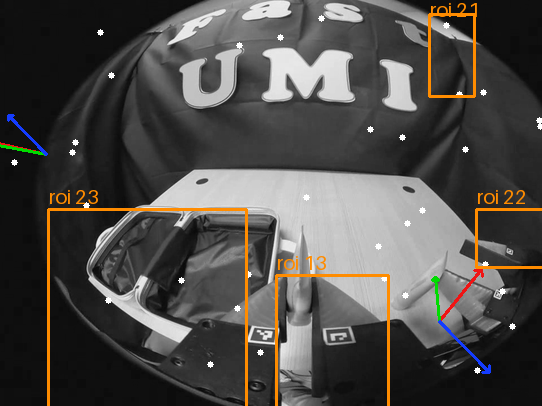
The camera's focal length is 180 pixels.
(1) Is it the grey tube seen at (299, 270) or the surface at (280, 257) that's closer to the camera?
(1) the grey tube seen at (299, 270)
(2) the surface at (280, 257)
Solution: 1
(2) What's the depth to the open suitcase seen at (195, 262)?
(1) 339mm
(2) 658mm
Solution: 1
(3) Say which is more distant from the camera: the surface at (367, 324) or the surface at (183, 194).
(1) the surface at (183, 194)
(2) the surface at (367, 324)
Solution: 1
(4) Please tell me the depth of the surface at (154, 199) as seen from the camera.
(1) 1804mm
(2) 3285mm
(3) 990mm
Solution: 3
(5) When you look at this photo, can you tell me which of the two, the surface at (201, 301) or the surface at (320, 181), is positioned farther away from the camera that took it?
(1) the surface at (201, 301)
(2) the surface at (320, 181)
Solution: 2
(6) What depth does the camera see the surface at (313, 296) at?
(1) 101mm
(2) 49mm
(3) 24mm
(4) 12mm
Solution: 1
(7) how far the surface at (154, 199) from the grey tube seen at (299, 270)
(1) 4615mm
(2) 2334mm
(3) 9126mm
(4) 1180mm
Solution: 4
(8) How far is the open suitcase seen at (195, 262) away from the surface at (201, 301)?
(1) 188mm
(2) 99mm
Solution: 2
